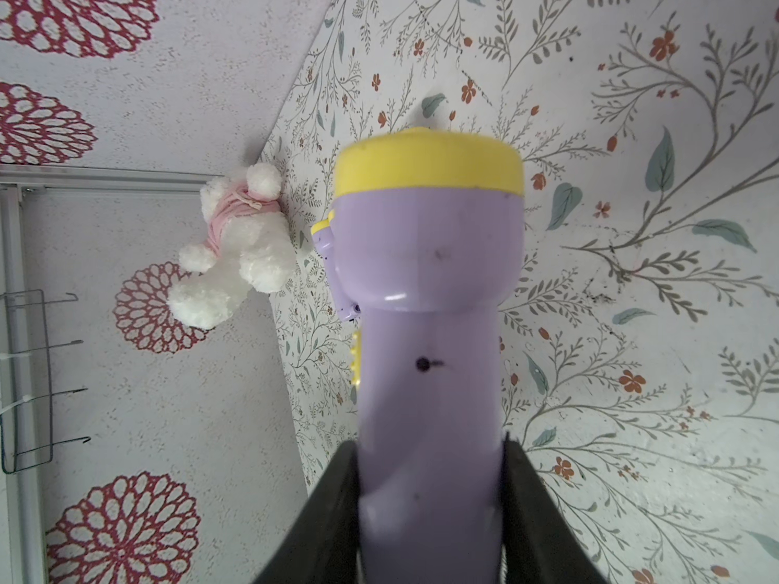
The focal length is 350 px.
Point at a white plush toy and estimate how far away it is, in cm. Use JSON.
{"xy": [243, 258], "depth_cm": 48.1}
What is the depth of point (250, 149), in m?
0.73
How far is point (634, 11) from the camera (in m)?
0.20
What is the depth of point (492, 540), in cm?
8.0
